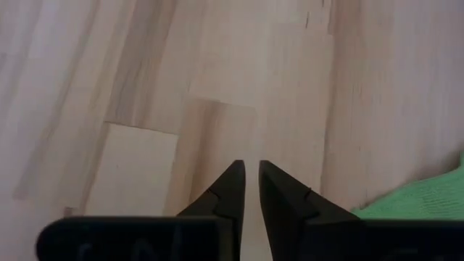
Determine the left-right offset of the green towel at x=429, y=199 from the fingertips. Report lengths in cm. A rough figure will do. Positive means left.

-11

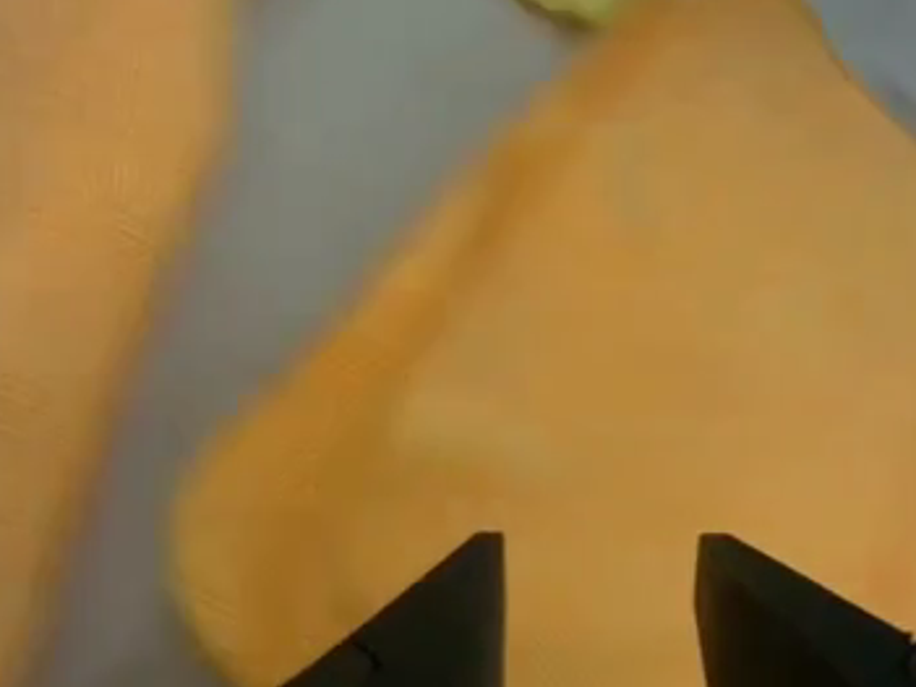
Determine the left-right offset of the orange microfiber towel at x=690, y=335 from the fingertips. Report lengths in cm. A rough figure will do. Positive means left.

-3

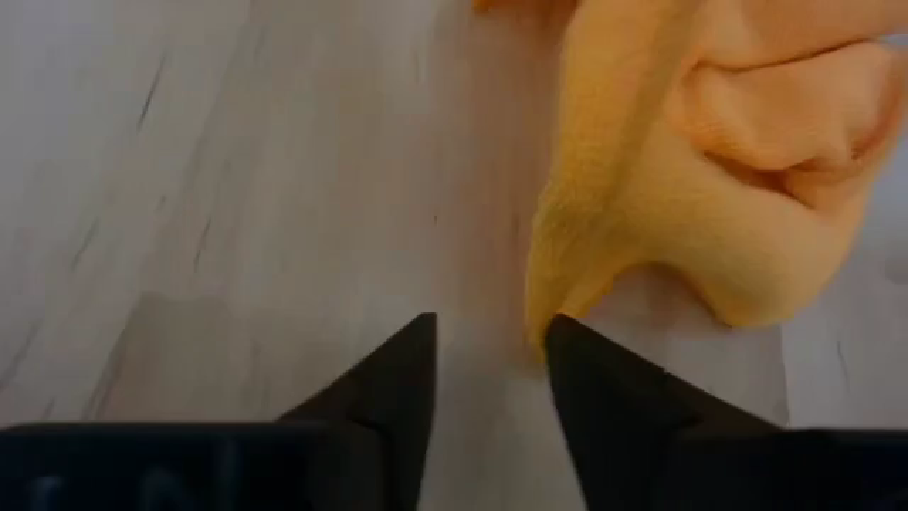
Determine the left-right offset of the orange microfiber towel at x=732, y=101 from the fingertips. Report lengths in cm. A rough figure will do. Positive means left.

-7

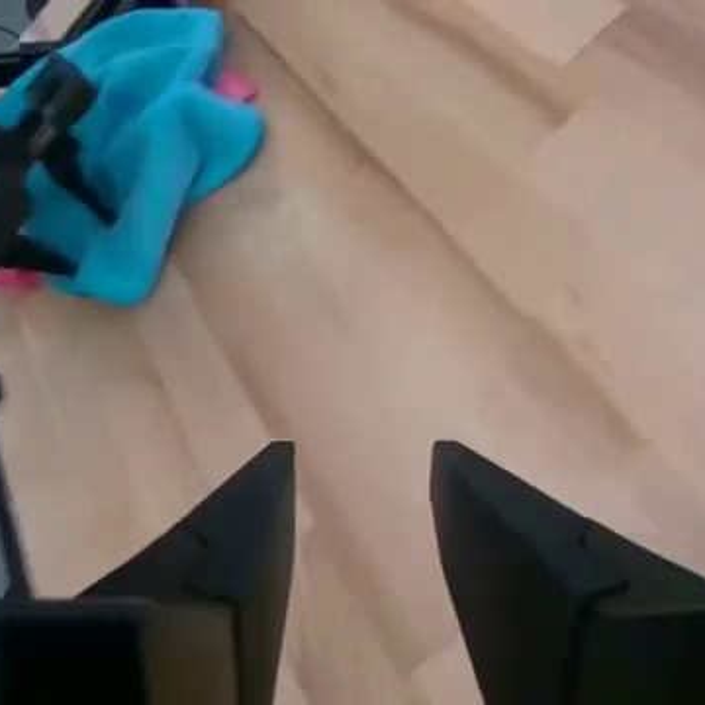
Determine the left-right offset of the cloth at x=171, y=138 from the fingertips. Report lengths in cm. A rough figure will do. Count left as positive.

+10

